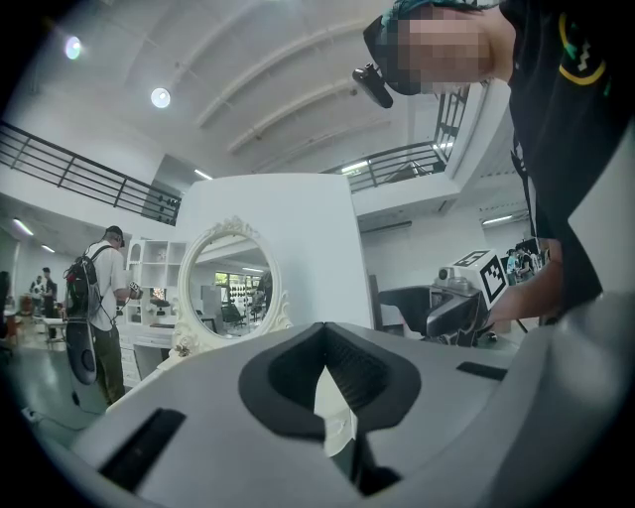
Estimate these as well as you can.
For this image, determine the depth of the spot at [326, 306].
106.9 cm
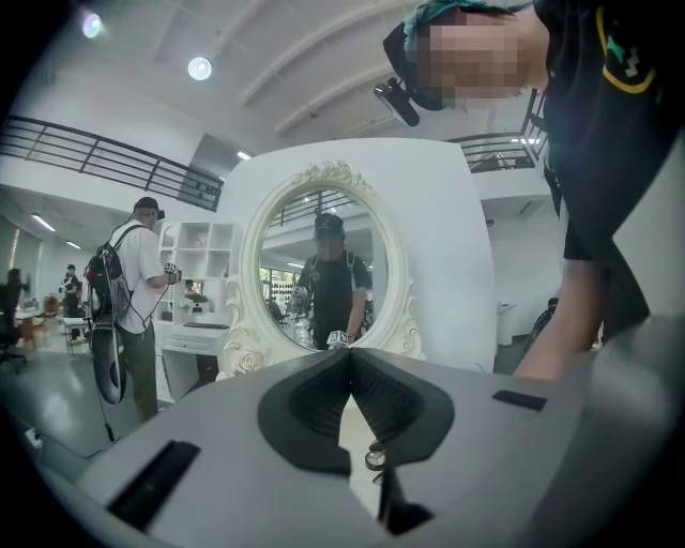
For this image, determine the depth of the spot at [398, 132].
355.1 cm
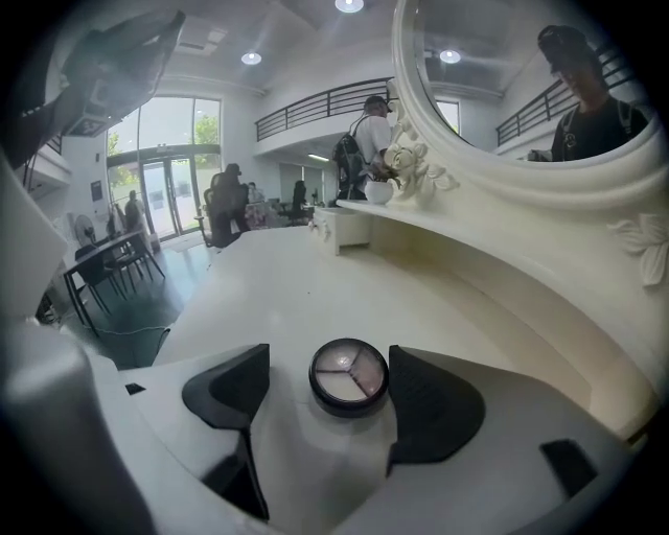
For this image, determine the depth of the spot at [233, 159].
402.4 cm
